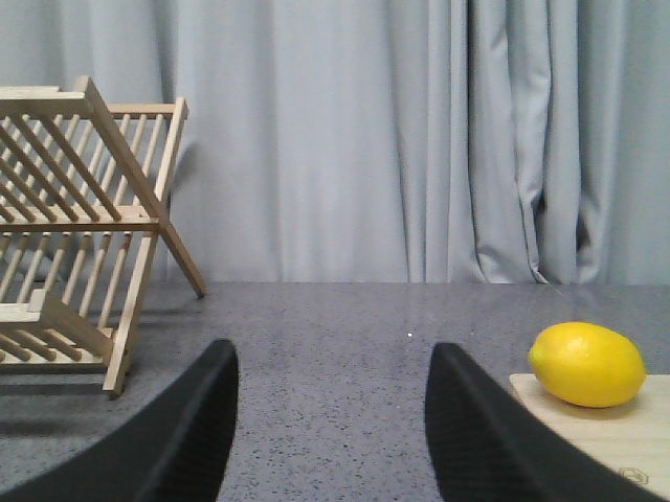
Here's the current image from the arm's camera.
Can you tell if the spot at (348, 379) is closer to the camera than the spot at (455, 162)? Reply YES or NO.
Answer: YES.
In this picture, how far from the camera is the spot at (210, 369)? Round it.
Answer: 9cm.
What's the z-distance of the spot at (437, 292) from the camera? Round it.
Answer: 75cm.
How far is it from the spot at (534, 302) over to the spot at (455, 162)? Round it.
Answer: 22cm.
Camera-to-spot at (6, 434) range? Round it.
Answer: 41cm.
